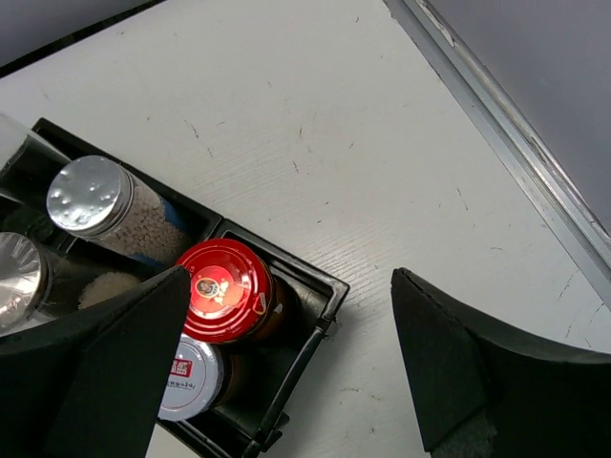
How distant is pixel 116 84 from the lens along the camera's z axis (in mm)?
484

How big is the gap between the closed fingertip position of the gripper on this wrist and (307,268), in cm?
14.2

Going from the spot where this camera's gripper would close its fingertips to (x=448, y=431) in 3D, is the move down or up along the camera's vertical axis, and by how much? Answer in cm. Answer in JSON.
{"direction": "down", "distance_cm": 3.2}

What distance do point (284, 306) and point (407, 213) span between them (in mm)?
158

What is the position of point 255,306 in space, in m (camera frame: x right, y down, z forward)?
(-0.030, 0.043, 0.224)

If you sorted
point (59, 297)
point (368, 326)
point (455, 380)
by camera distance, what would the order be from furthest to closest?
point (368, 326), point (59, 297), point (455, 380)

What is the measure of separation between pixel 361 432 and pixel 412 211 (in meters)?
0.21

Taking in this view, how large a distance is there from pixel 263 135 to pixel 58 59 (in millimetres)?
336

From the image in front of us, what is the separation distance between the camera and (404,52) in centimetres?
43.0

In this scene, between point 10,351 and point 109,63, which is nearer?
point 10,351

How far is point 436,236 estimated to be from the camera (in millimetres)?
359

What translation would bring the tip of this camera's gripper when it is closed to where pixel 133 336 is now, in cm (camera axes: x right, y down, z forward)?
(-4.0, 1.1, -5.0)

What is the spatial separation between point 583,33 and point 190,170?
1.297ft

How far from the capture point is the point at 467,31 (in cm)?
44.8

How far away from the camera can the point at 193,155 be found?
43.2 cm

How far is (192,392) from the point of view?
0.25m

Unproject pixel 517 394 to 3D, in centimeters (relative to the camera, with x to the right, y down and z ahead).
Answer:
(3.5, 2.7, 6.2)

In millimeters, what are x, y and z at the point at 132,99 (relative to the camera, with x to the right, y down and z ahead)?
(-221, -172, 472)

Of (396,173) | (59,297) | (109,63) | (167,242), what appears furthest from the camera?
(109,63)

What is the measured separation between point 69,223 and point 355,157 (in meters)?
0.27

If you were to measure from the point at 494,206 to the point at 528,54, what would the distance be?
165 mm

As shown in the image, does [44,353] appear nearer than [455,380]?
Yes

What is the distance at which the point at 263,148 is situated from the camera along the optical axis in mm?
420

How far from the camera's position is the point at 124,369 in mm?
96

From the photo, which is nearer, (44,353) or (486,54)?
(44,353)

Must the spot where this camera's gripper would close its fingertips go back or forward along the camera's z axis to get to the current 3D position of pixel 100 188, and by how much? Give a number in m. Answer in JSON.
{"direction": "forward", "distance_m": 0.104}

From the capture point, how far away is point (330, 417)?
0.33 meters
